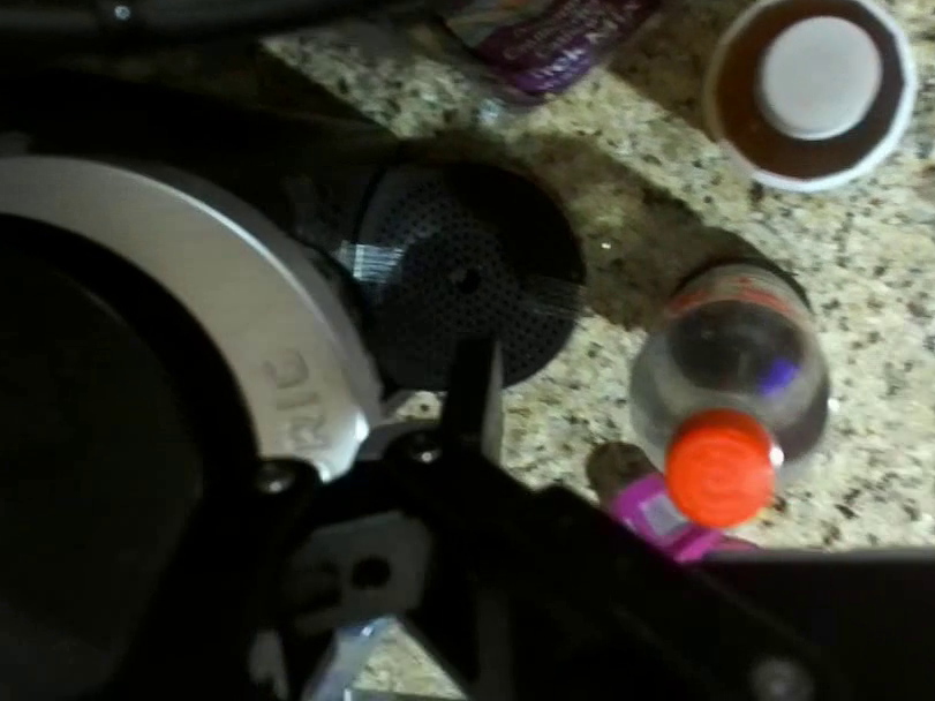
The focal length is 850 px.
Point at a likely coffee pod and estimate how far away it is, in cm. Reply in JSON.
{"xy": [809, 80], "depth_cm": 22.4}
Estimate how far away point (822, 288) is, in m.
0.433
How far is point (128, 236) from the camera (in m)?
0.176
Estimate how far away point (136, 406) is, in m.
0.175
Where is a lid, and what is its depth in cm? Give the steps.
Pixel: (717, 462)
Edges: (720, 409), (720, 528)
Span in the image = 528 - 409 = 119 px
True span ≈ 3.2 cm
Depth = focal length × true span / span in the image = 850 × 3.2 / 119 = 22.9 cm
